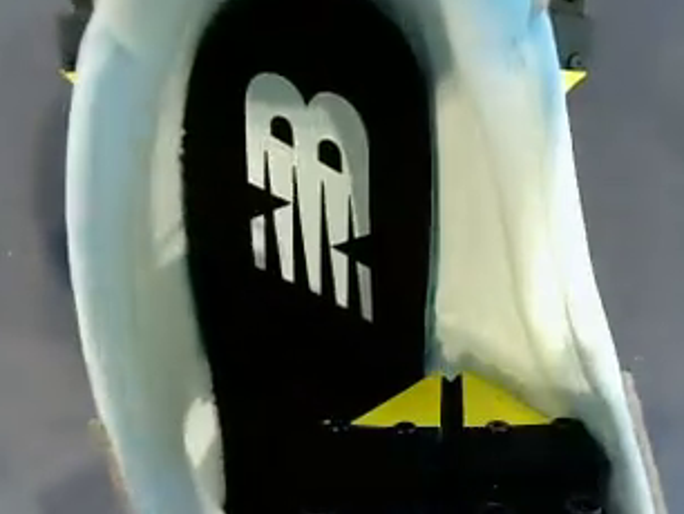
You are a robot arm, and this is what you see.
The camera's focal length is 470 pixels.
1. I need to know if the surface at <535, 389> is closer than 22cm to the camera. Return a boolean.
True
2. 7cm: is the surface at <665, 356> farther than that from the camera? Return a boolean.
True
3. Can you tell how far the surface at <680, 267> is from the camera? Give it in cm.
16.3
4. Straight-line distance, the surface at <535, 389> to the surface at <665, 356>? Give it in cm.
12.6
